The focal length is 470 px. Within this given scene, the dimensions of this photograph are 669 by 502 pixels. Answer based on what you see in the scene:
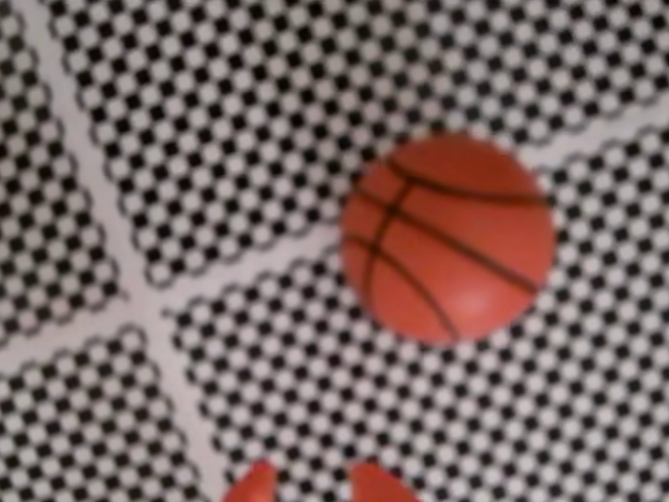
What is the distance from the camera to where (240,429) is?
18.1 cm

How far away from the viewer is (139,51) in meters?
0.17

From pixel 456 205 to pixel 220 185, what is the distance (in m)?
0.09

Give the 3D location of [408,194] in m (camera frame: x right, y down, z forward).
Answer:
(0.018, -0.014, 0.114)

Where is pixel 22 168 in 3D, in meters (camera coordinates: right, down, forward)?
(-0.115, -0.030, 0.173)

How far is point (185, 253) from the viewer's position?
17.0 centimetres

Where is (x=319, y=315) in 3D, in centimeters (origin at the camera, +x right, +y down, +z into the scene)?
(-0.5, 2.4, 17.1)

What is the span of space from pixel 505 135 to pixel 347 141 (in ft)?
0.19

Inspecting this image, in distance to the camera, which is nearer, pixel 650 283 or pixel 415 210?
pixel 415 210

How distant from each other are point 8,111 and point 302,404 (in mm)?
150

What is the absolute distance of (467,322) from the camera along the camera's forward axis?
0.11m

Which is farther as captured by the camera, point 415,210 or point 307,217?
point 307,217

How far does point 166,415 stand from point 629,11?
0.23m

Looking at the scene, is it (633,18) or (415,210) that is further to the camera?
(633,18)

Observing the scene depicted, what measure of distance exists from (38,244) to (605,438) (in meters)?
0.22

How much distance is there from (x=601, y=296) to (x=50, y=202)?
0.663ft

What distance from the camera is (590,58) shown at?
16.7cm

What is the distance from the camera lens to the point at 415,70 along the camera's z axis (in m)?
0.17

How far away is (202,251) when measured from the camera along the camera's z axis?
0.17 meters

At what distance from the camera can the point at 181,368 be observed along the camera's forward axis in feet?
0.56

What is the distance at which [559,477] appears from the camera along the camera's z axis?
6.88 inches
